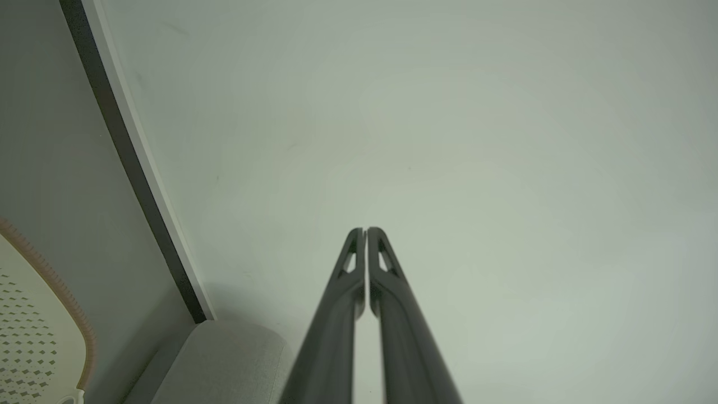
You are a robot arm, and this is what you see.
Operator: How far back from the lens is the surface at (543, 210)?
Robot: Approximately 25.1 inches
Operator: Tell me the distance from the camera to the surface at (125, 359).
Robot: Approximately 22.7 inches
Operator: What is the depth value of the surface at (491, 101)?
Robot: Approximately 20.5 inches
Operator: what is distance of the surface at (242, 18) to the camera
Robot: Approximately 17.7 inches
